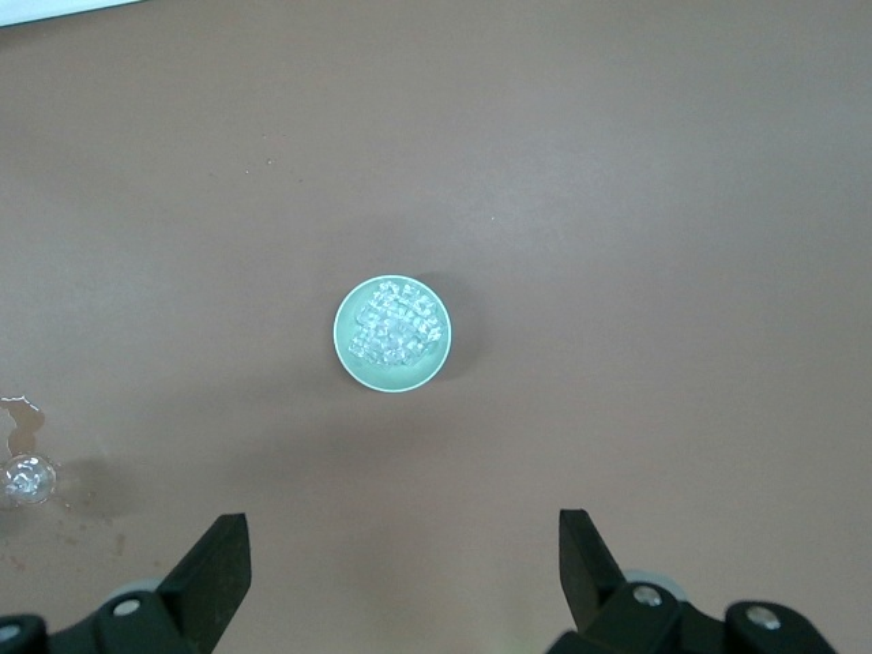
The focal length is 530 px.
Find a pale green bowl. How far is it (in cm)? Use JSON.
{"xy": [379, 378], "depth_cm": 62.1}
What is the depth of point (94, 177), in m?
0.641
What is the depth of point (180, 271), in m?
0.652
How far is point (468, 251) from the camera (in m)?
0.639
